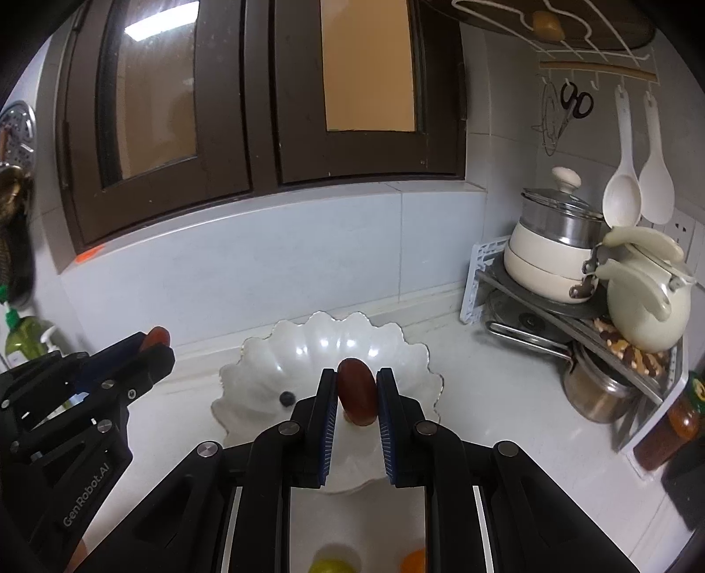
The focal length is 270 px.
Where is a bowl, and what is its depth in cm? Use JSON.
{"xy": [265, 375], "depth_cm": 37.7}
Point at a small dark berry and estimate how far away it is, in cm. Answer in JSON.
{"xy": [287, 398], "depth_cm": 35.1}
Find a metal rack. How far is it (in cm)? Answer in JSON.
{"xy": [529, 304], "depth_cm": 33.4}
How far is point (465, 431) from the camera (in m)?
0.31
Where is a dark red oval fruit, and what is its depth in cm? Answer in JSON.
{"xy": [357, 390], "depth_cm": 11.1}
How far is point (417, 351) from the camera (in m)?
0.36
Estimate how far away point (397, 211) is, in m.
0.40
